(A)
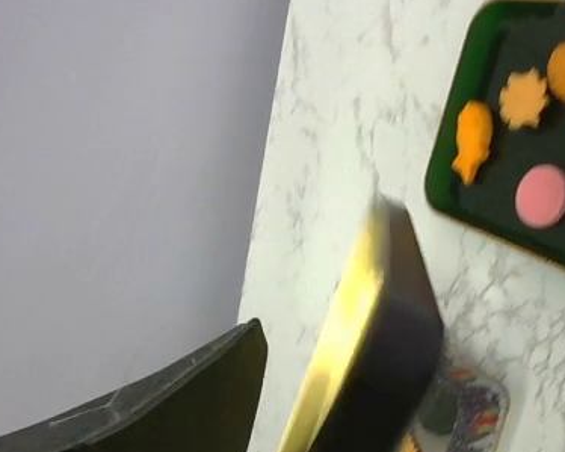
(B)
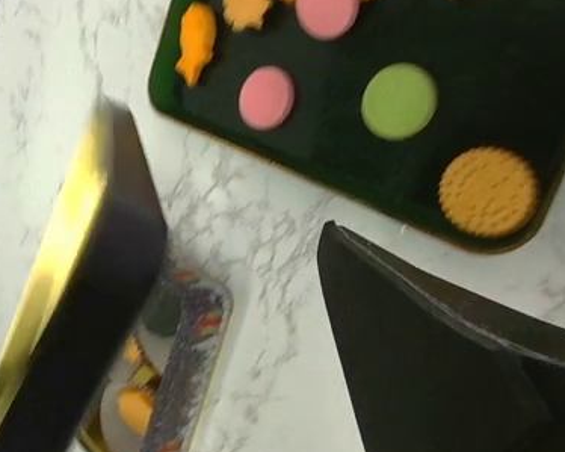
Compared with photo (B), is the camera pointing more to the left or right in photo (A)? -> left
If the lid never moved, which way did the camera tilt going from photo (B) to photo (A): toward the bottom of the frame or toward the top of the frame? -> toward the top of the frame
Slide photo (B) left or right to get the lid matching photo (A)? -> right
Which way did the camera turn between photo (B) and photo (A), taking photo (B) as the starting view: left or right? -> left
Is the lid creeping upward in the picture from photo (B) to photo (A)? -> no
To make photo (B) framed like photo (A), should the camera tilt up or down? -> up
